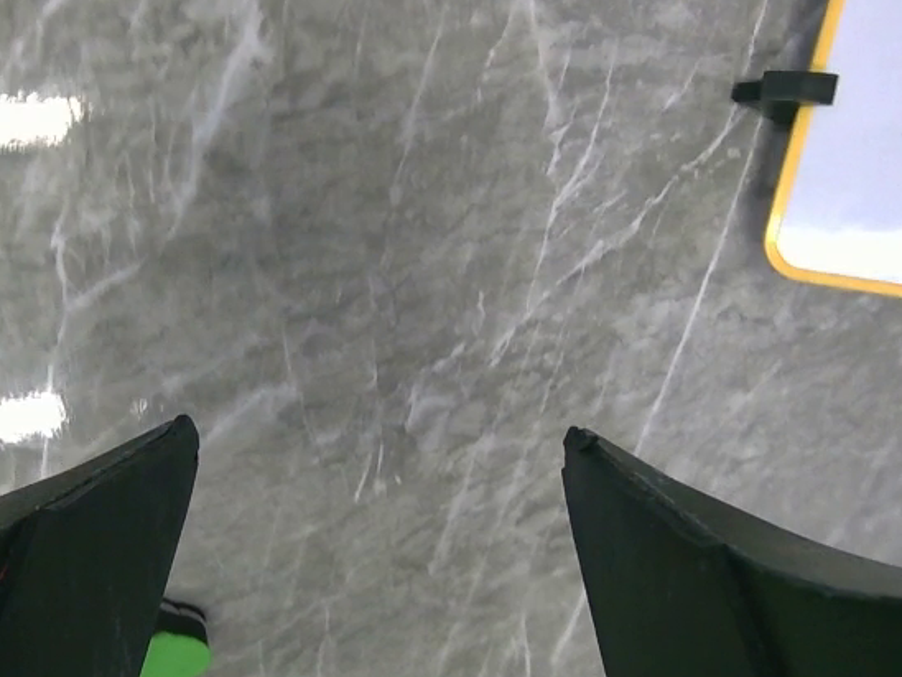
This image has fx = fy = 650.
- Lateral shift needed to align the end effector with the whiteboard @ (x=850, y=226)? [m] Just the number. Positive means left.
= -0.219
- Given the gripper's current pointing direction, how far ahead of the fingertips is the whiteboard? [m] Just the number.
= 0.167
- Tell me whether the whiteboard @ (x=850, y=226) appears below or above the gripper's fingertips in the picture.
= above
